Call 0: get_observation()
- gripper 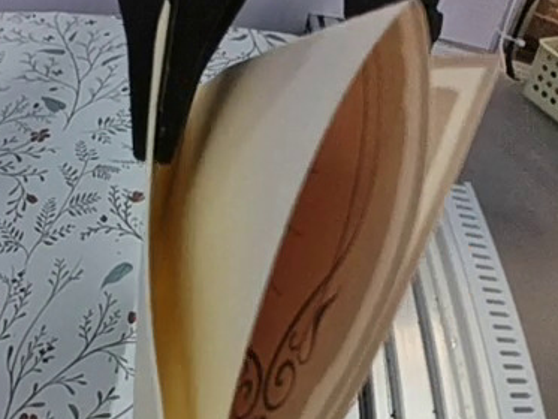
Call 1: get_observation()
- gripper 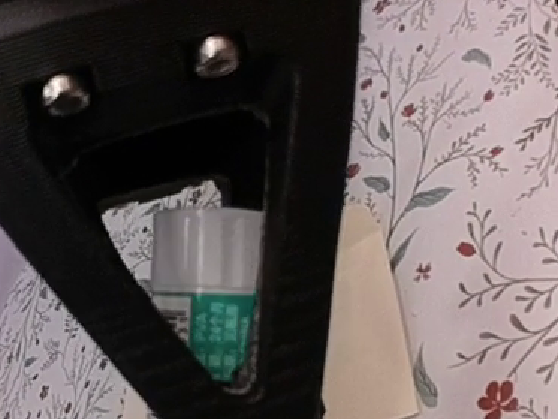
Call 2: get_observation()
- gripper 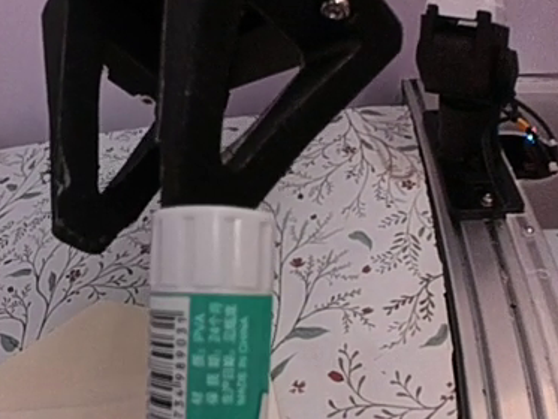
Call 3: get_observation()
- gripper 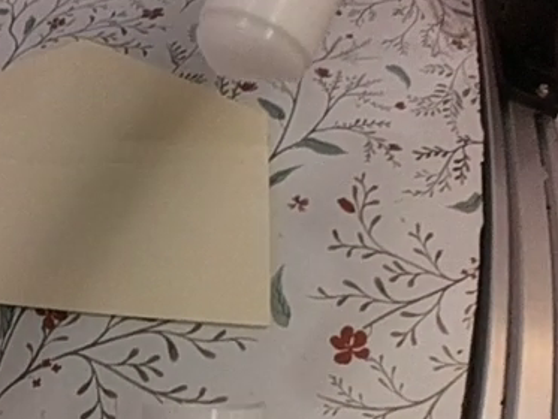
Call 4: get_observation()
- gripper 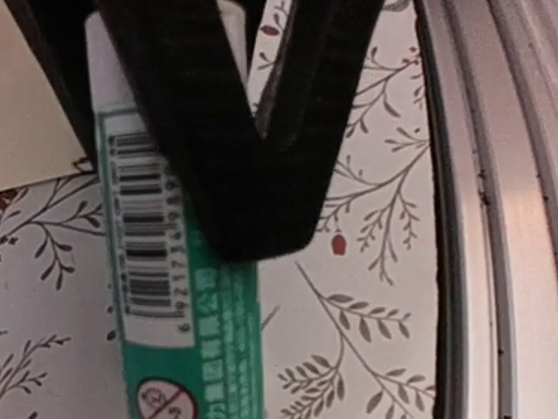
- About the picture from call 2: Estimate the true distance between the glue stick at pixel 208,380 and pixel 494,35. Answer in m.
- 0.401 metres
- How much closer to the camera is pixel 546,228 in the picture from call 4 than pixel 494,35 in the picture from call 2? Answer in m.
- 0.194 metres
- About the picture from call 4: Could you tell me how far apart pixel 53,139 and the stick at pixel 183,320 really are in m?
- 0.183 metres
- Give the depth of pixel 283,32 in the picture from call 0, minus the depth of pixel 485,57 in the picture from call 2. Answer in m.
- 0.294 metres
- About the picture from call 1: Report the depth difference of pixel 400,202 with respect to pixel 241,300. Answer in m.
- 0.214 metres
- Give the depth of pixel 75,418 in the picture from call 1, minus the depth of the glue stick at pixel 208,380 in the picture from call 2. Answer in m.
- 0.303 metres
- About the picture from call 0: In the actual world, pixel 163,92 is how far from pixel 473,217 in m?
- 0.359 metres
